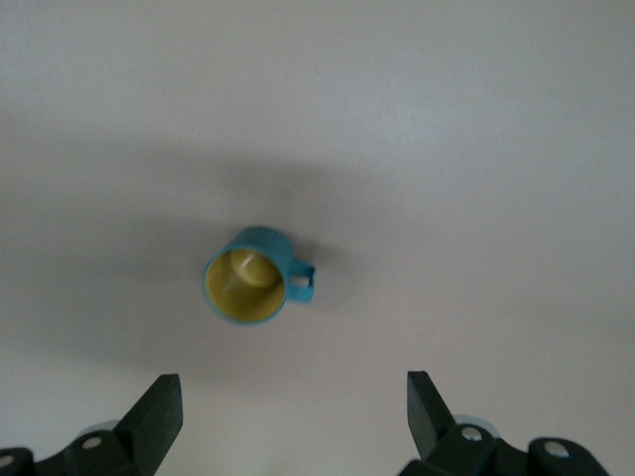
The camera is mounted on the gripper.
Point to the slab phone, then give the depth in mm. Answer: no slab phone visible
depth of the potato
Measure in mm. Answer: not in this picture
Which lies at a shorter distance from the camera: the surface at x=312, y=371 or the surface at x=528, y=128? Answer: the surface at x=528, y=128
So how far is the surface at x=60, y=264 from the surface at x=332, y=214 (mm)? Answer: approx. 342 mm
Depth to the cup, please. Measure in mm. Answer: approx. 447 mm
